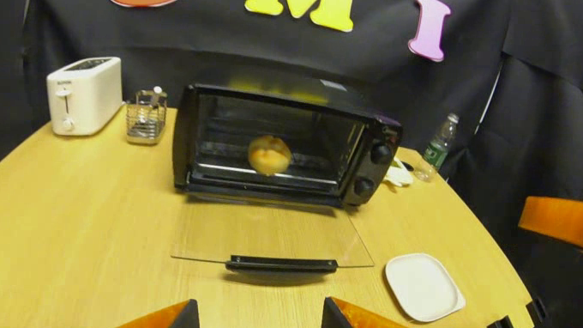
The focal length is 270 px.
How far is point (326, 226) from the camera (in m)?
0.41
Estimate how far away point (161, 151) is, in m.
0.49
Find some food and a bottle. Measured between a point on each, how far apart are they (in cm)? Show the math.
Food: at (268, 153), depth ≈ 39.8 cm
Bottle: at (440, 144), depth ≈ 54.3 cm
Gap in the image plane ≈ 39.9 cm
Depth gap = 54.3 - 39.8 = 14.5 cm
Straight-line distance = √(gap in the image plane² + depth gap²) = √(39.9² + 14.5²) = 42.5 cm
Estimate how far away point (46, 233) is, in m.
0.27
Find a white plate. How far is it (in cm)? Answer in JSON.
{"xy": [425, 288], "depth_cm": 32.7}
